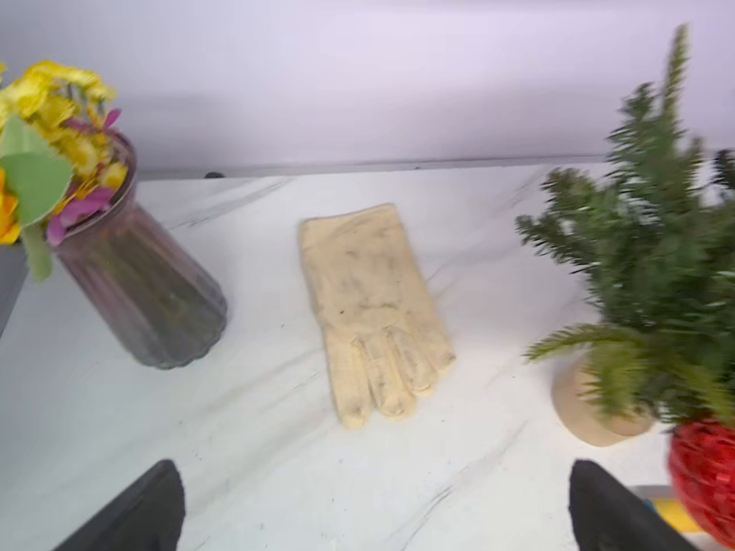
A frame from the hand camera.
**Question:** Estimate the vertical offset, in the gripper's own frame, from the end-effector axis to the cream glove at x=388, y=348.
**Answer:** The gripper should go 17.7 centimeters down.

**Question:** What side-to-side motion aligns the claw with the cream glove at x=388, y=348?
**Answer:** 0.7 centimeters right, approximately.

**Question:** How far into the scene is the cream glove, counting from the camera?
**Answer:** That's 41.7 centimeters.

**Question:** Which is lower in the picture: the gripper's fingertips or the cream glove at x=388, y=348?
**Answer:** In the picture, the gripper's fingertips appear lower than the cream glove at x=388, y=348.

